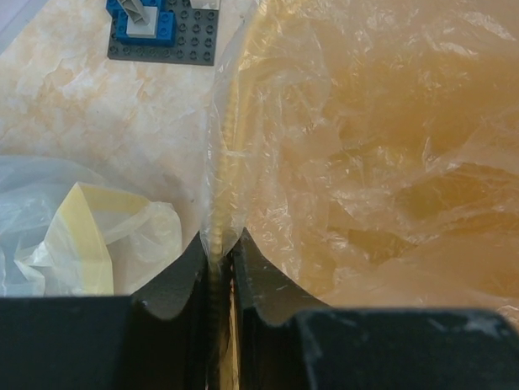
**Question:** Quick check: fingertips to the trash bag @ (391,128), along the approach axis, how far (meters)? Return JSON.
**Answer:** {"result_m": 0.09}

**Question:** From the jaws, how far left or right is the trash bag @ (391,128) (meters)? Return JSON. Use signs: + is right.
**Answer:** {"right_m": 0.10}

